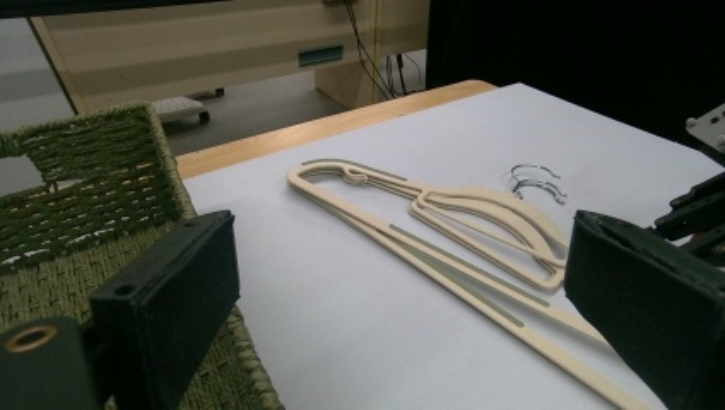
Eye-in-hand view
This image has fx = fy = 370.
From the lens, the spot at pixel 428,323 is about 0.283 m away.
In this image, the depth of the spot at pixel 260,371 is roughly 0.132 m.
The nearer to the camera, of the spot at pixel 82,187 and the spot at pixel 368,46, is the spot at pixel 82,187.
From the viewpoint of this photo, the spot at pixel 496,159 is 0.474 m away.
